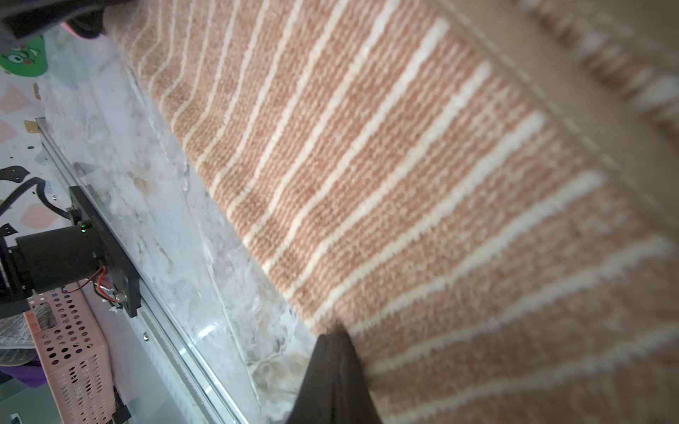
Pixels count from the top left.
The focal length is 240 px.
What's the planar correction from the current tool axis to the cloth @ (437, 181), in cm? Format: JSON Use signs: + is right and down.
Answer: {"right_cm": 2.7, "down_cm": -6.6}
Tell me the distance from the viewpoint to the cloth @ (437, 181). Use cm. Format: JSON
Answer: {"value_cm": 6.4}
